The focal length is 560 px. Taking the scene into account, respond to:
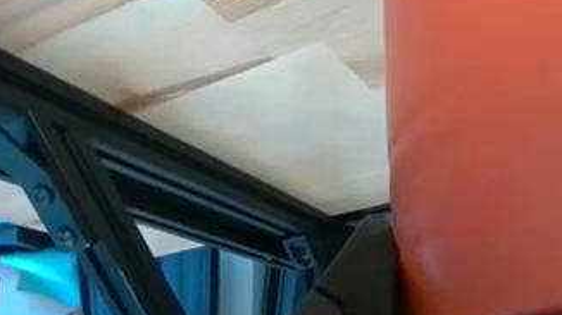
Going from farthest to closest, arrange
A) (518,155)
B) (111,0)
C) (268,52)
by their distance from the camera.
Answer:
(268,52) → (111,0) → (518,155)

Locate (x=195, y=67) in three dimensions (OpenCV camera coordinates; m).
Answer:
(-0.035, -0.037, 0.238)

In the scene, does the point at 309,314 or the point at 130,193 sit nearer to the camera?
the point at 309,314

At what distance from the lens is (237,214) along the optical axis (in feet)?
1.139

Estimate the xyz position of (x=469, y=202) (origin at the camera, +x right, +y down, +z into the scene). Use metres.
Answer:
(0.025, 0.006, 0.071)

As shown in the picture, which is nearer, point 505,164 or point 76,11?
point 505,164

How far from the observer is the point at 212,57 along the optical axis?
9.11 inches

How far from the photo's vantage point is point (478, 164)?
7.1 cm

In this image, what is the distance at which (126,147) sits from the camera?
0.270 meters

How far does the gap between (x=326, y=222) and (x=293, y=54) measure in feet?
0.652

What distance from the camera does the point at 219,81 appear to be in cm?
24.8

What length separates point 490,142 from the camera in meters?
0.071

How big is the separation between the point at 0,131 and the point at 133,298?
0.088 metres

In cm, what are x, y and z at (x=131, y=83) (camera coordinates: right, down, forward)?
(-6.4, -3.2, 25.1)

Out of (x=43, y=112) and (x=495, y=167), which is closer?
(x=495, y=167)

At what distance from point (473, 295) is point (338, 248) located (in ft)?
1.119

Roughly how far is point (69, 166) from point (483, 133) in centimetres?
20.3

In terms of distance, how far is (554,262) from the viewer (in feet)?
0.196

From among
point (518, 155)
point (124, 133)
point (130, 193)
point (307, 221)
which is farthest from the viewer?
point (307, 221)

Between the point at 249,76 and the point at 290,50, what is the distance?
27 mm

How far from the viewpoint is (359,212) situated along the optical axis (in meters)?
0.406

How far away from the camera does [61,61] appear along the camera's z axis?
23.5 cm
